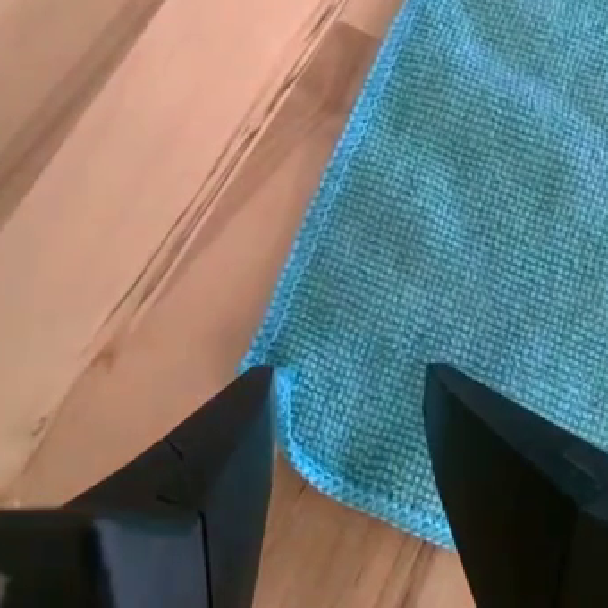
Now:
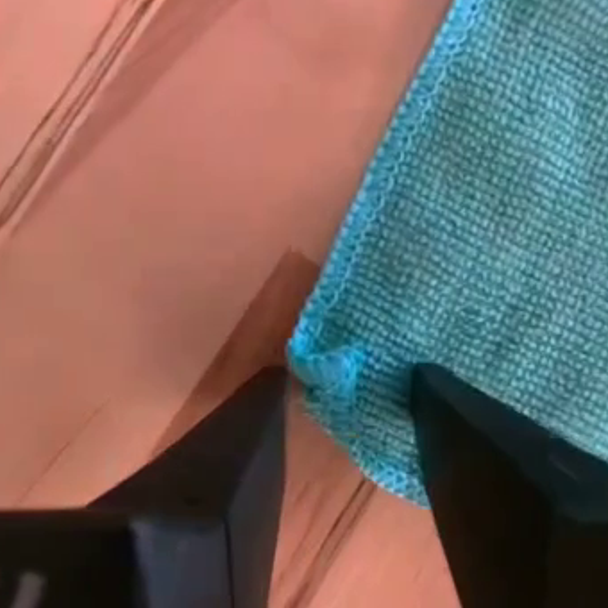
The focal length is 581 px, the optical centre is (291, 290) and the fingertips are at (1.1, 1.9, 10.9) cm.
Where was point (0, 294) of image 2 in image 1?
[144, 349]
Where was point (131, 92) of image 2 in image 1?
[242, 194]
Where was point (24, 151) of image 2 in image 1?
[165, 240]
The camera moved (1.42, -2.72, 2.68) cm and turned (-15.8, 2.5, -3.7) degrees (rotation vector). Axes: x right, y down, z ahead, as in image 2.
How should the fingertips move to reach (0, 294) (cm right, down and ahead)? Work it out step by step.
Same point in image 1: (144, 349)
Lens distortion: small
Without the rotation = (144, 349) rotated by (15.8, -2.5, 3.7) degrees = (116, 177)
Parallax in y = 177 − 294 = -117 px
Pixels from centre = 177 − 290 = -113 px
Depth = (focal length × move down − pixels from centre × move ahead) / parallax = (581 × (-2.72) − (-113) × 2.68) / (-117) = (-1580.32 − (-302.84)) / (-117) = -1277.48 / (-117) = 10.9 cm
Right of the camera = (x − centre x) × depth / focal length = (0 − 291) × 10.9 / 581 = -5.5 cm
Down from the camera = (y − centre y) × depth / focal length = (294 − 290) × 10.9 / 581 = 0.1 cm
From the fingertips = (right, down, depth) − fingertips = (-5.5, 0.1, 10.9) − (1.1, 1.9, 10.9) = (-6.6, -1.8, 0.0) cm
Would the fingertips close on that exact spot? no
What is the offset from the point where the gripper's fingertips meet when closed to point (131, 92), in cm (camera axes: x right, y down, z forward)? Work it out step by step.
Same point in image 1: (242, 194)
Lens distortion: small
Without the rotation = (242, 194) rotated by (15.8, -2.5, 3.7) degrees = (223, 12)
Parallax in x = 223 − 131 = 92 px
Pixels from centre = 223 − 291 = -68 px
Depth = (focal length × move right − pixels from centre × move ahead) / parallax = (581 × 1.42 − (-68) × 2.68) / 92 = (825.02 − (-182.24)) / 92 = 1007.26 / 92 = 10.9 cm
Right of the camera = (x − centre x) × depth / focal length = (131 − 291) × 10.9 / 581 = -3.0 cm
Down from the camera = (y − centre y) × depth / focal length = (92 − 290) × 10.9 / 581 = -3.7 cm
From the fingertips = (right, down, depth) − fingertips = (-3.0, -3.7, 10.9) − (1.1, 1.9, 10.9) = (-4.1, -5.6, 0.0) cm
Would the fingertips close on that exact spot? no
